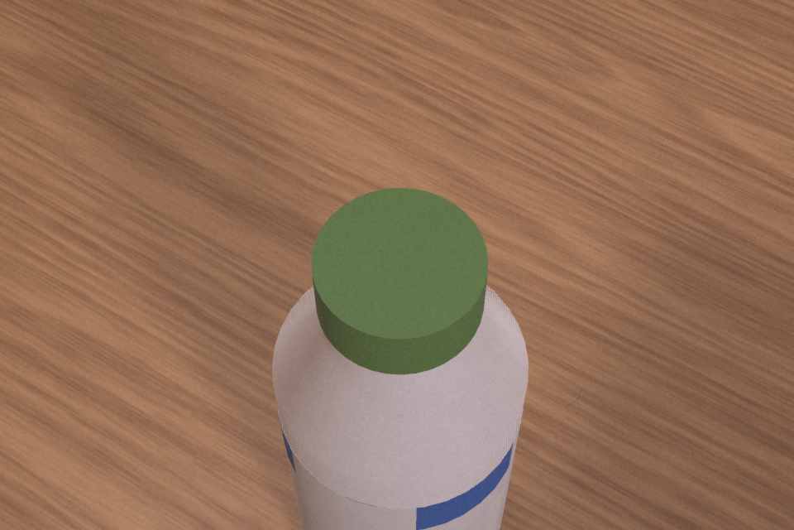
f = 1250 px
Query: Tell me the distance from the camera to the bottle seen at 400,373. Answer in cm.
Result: 21.4
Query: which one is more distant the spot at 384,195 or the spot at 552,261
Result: spot at 552,261
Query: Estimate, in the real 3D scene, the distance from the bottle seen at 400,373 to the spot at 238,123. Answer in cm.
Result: 18.8
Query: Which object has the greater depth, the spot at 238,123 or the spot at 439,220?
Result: spot at 238,123
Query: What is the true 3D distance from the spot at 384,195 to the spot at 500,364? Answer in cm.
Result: 4.0
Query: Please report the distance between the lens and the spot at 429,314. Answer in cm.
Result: 20.6
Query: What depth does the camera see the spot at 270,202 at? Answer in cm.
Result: 36.9
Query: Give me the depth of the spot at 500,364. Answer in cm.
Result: 23.1
